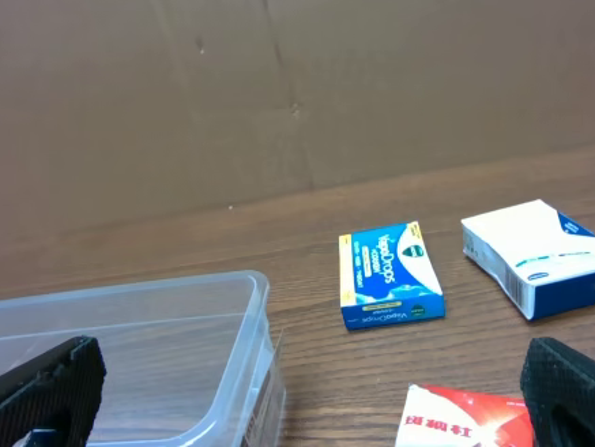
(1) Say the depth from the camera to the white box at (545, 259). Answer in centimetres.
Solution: It's roughly 33.5 cm from the lens.
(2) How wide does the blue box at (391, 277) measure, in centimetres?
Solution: 7.8 cm wide.
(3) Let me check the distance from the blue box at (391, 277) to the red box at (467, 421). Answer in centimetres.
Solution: The distance is about 14.6 cm.
